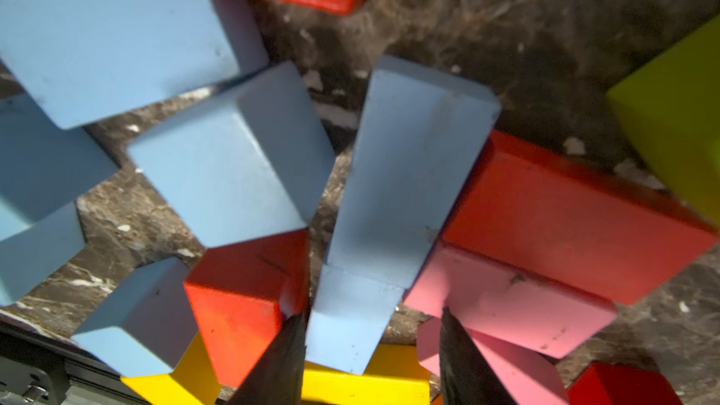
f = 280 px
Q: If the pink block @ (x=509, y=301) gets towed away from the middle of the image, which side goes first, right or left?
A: Right
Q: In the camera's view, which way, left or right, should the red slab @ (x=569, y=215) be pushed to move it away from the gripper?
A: Right
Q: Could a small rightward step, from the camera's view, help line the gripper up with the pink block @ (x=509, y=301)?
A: Yes
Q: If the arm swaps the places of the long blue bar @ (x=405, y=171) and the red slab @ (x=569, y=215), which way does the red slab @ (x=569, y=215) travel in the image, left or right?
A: Left
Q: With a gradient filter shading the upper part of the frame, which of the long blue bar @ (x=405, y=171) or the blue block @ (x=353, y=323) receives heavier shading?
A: The long blue bar
